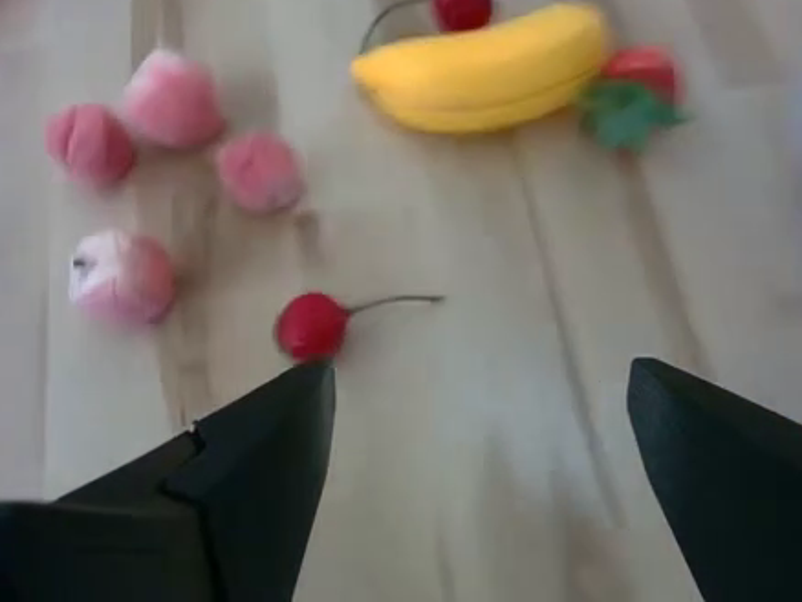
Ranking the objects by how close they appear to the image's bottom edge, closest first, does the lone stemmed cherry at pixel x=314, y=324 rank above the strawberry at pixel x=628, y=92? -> yes
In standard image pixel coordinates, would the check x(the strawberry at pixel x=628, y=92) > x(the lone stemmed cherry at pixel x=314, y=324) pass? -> yes
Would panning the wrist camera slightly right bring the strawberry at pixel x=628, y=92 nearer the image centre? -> yes
